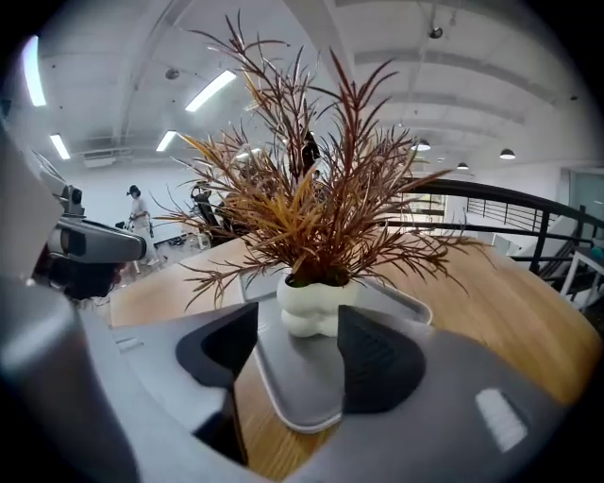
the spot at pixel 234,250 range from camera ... 21.4 in
